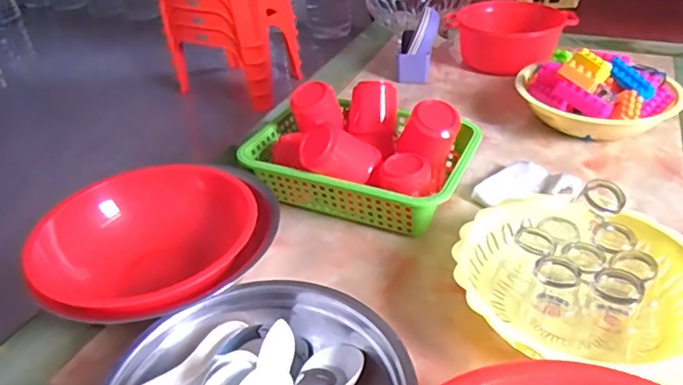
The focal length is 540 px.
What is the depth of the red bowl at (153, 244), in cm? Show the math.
Opposite edges: (25, 280), (257, 203)
Actual size ≈ 29.2 cm
Size in the image = √((257 − 25)² + (280 − 203)²) = 244 px
Depth = focal length × actual size ÷ size in the image = 540 × 29.2 ÷ 244 = 64.6 cm
